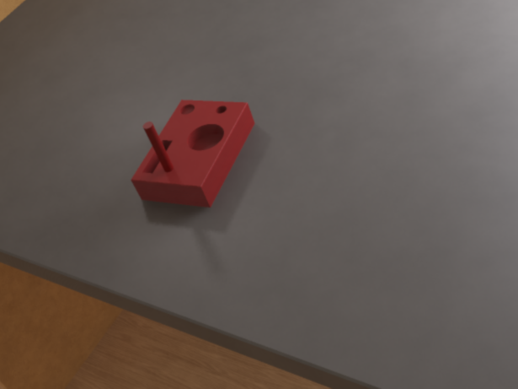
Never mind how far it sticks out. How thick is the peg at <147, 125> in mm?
10 millimetres.
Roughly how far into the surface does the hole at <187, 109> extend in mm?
4 millimetres.
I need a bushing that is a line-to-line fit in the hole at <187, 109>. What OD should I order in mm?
17 millimetres.
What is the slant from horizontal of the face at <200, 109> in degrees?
0 degrees.
